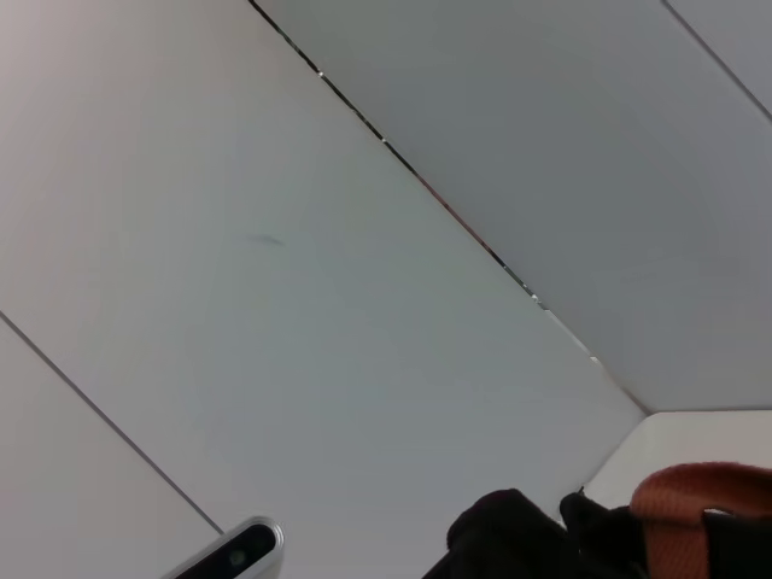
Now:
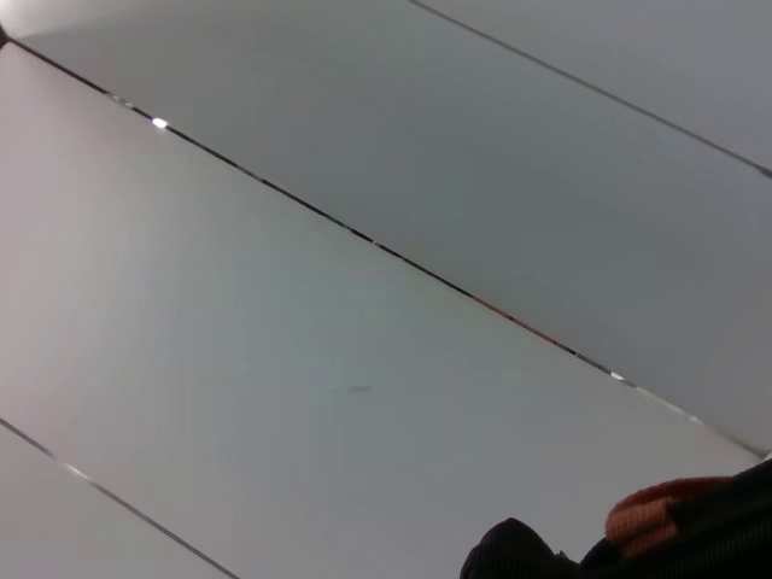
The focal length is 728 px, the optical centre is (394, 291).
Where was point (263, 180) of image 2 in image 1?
out of view
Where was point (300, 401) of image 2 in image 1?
[199, 232]
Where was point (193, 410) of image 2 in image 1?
[72, 209]
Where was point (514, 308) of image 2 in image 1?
[456, 199]
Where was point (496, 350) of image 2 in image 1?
[423, 237]
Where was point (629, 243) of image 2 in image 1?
[608, 169]
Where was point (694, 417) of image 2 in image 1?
[594, 357]
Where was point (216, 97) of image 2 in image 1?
out of view
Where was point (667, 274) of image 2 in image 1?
[634, 214]
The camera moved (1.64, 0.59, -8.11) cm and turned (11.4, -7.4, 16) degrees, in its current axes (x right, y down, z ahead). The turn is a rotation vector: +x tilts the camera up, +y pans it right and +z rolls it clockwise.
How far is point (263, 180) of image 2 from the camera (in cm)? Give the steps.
Match in image 1: out of view, so can't triangulate
Depth ≈ 94.0 cm
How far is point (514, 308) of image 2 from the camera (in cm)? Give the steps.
Match in image 1: (456, 199)
Lens distortion: small
Corrected for the turn = (456, 199) rotated by (-11.4, 7.4, -16) degrees = (542, 316)
Disparity in x = 542 − 514 = 28 px
Pixels from centre = 542 − 394 = 148 px
Depth = (focal length × move right − pixels from centre × move ahead) / disparity = (728 × 1.64 − 148 × (-8.11)) / 28 = (1193.92 − (-1200.28)) / 28 = 2394.2 / 28 = 85.5 cm
